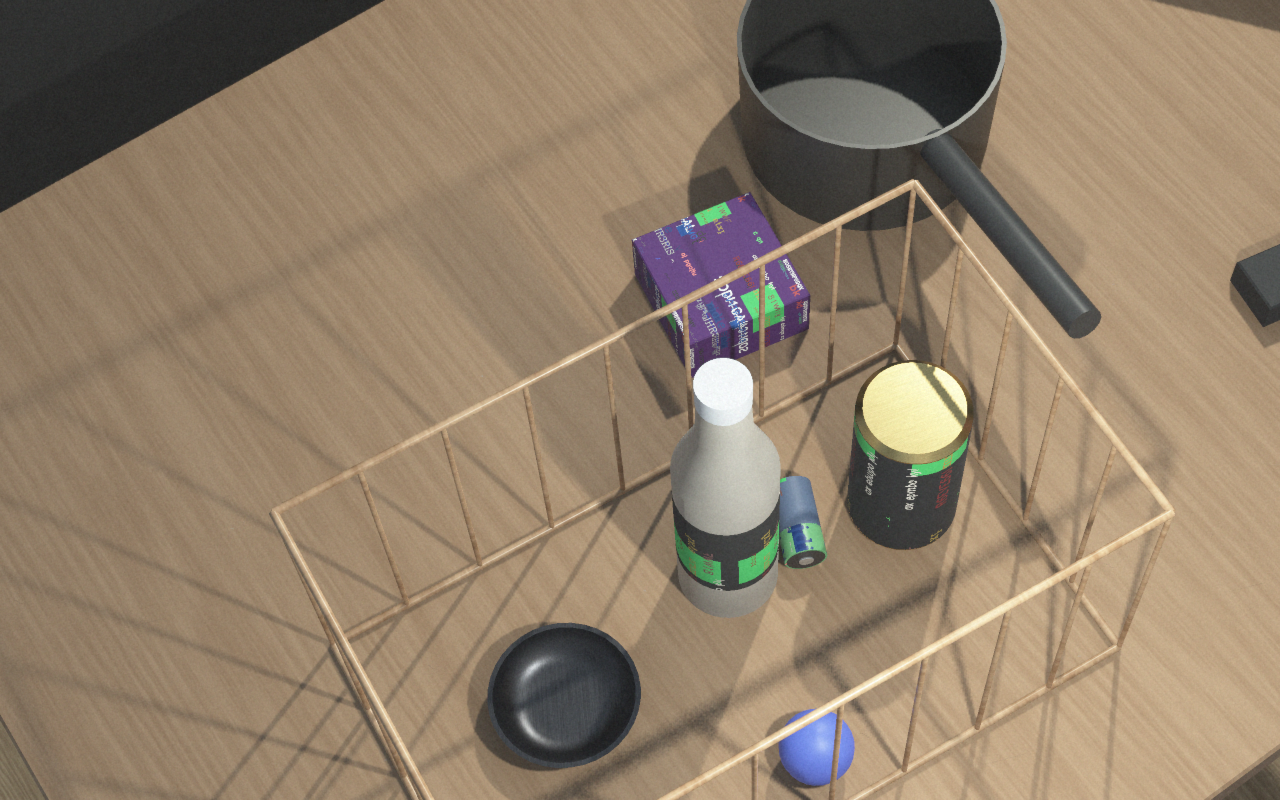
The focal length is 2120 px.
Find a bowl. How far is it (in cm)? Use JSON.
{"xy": [564, 695], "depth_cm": 123.4}
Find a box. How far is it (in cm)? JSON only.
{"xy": [709, 257], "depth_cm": 132.9}
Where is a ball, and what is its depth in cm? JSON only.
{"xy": [816, 750], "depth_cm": 117.3}
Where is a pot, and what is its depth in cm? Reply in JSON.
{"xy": [881, 100], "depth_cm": 142.9}
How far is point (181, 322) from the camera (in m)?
1.375
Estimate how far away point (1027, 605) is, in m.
1.252
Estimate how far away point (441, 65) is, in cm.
146.6
